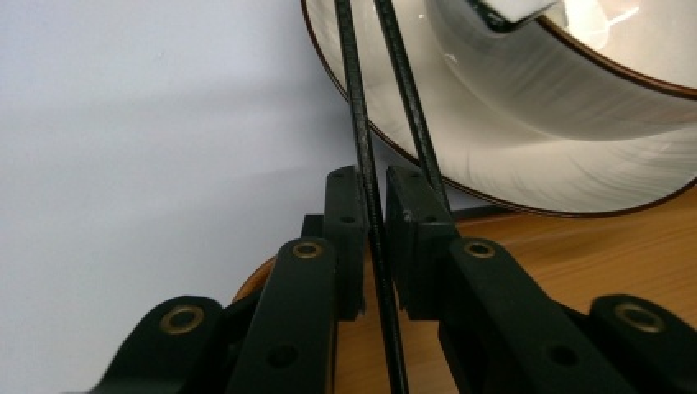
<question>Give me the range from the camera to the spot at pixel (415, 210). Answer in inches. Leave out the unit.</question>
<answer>3.2</answer>
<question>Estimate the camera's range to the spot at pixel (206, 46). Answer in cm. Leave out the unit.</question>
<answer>14.7</answer>
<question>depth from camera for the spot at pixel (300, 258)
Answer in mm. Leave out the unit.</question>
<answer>70</answer>
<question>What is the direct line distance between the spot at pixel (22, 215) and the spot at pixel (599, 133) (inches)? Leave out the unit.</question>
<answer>7.2</answer>
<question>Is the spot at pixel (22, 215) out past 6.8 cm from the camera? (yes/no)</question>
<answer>yes</answer>
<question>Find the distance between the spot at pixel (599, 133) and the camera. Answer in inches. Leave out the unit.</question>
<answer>4.0</answer>
